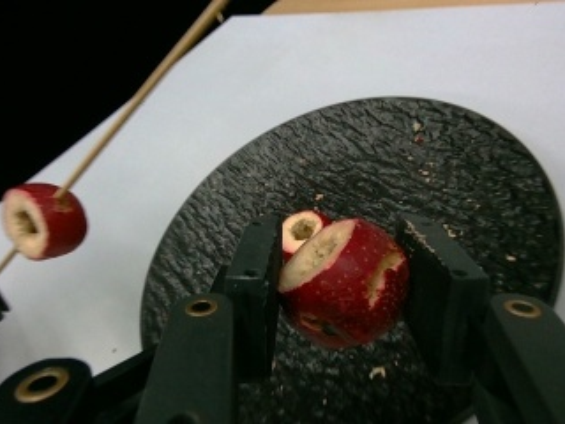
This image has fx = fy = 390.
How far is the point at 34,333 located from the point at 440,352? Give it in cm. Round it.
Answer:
My estimate is 30 centimetres.
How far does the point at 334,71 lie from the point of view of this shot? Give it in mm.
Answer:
The depth is 335 millimetres.
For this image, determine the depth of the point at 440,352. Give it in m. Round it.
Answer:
I'd say 0.07 metres.
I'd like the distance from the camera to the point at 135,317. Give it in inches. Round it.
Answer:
Somewhere near 10 inches.
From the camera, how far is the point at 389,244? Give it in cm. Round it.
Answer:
Somewhere near 9 centimetres.
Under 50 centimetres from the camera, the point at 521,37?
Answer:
Yes.
